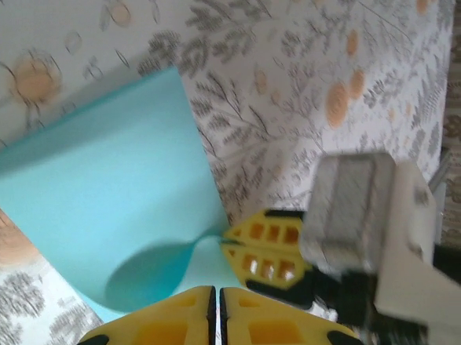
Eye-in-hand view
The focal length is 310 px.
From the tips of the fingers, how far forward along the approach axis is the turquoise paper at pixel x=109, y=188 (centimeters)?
6.2
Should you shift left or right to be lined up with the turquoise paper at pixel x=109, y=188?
left
